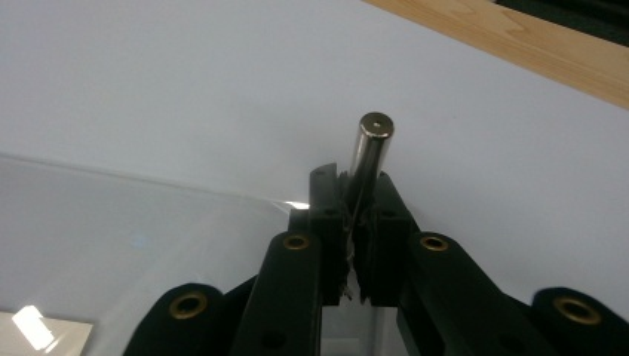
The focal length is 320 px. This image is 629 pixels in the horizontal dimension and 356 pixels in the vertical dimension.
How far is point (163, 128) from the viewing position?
0.484ft

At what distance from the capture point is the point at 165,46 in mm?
179

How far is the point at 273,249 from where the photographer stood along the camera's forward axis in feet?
0.231

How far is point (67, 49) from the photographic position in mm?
179

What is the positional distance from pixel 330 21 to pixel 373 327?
170 millimetres

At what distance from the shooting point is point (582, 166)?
0.447 feet

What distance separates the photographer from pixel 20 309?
0.349 ft

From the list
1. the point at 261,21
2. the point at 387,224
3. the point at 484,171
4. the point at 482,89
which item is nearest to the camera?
the point at 387,224

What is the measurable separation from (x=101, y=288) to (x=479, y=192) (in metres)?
0.145

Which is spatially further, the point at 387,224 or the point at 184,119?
the point at 184,119

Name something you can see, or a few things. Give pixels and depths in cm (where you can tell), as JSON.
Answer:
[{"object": "sleeve", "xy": [149, 238], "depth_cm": 12.0}, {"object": "metal pin", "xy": [370, 146]}]

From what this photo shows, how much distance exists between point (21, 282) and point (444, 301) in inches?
5.37

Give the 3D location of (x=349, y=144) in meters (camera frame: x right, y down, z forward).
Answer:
(0.016, -0.015, 0.143)

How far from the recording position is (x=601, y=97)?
0.185 metres

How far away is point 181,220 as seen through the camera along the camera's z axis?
12.4 centimetres

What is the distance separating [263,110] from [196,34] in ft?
0.243

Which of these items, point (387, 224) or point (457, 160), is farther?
point (457, 160)

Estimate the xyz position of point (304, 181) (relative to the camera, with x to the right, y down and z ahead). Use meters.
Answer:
(-0.004, 0.002, 0.133)
